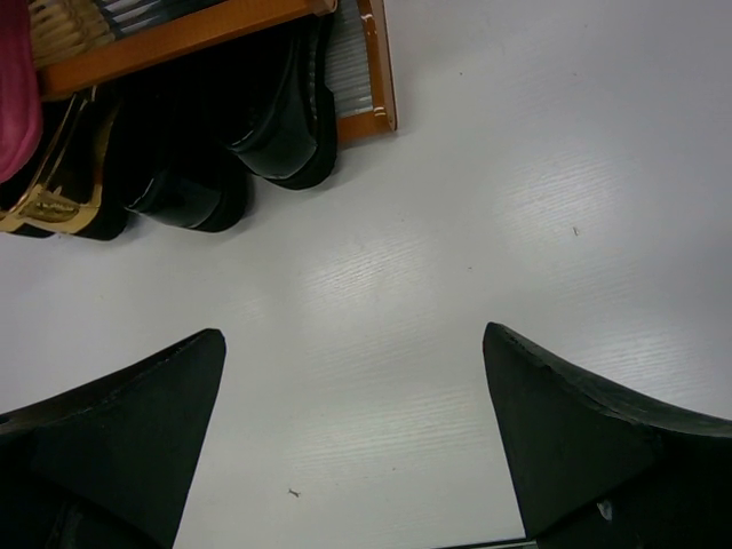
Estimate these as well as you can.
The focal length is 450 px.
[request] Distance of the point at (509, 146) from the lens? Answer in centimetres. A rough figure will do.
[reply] The z-distance from the camera to the point at (509, 146) is 39 centimetres.
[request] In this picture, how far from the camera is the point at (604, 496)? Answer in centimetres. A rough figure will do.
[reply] From where the picture was taken, the point at (604, 496) is about 7 centimetres away.
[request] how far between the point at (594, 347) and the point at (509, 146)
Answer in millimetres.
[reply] The segment joining the point at (594, 347) and the point at (509, 146) has a length of 183 millimetres.
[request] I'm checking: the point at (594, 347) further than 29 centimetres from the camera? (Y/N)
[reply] Y.
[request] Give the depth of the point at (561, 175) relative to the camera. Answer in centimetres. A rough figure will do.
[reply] Looking through the camera, the point at (561, 175) is about 38 centimetres away.
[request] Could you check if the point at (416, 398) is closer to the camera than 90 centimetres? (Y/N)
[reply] Y.
